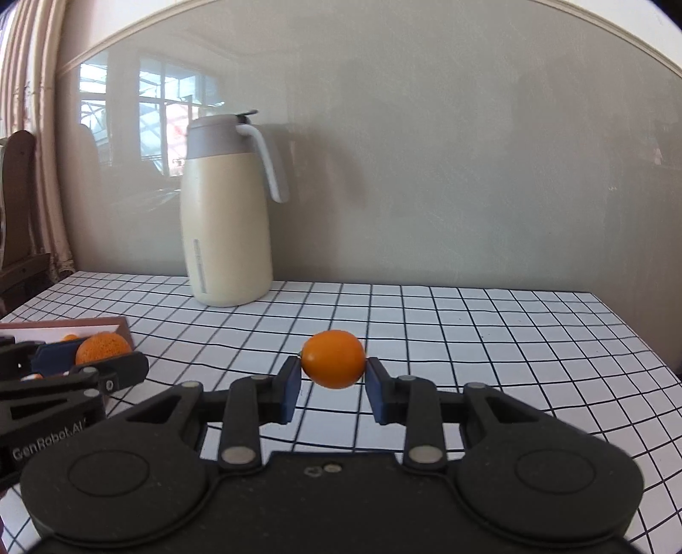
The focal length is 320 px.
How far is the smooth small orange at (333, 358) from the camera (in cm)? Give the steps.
Real span ~ 2.6 cm
Edge pixels: (333, 330), (333, 388)
Span in pixels = 388 - 330 = 58 px
Distance from the camera = focal length * real span / span in pixels = 320 * 2.6 / 58 = 14.3 cm
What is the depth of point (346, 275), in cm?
54.7
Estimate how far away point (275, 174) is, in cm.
38.4
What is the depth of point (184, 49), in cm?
42.2
